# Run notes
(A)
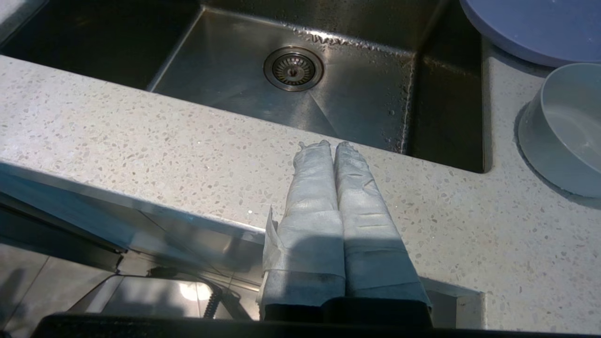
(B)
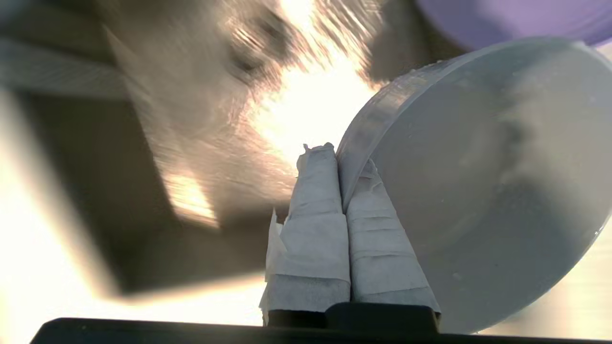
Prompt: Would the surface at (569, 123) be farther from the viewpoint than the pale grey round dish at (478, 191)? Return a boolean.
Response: False

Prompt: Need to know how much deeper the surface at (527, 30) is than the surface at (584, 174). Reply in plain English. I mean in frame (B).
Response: That's about 0.09 metres.

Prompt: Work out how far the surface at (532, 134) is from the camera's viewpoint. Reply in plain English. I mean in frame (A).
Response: 0.24 metres from the camera.

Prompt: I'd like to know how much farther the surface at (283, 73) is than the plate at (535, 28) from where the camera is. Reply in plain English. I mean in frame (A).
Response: The surface at (283, 73) is farther by 0.29 metres.

